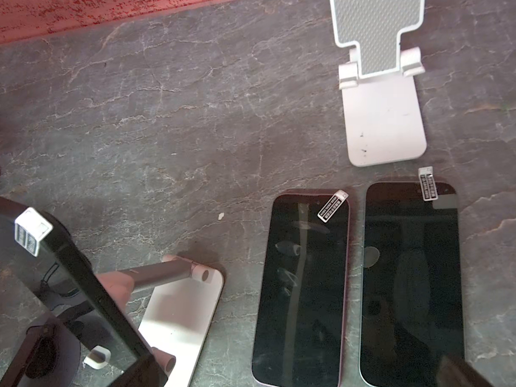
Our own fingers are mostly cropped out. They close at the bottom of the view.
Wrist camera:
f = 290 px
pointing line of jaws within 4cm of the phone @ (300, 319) nope
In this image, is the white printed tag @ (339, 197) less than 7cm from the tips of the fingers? nope
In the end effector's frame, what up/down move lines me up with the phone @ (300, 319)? 8.7cm down
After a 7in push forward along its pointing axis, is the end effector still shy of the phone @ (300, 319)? nope
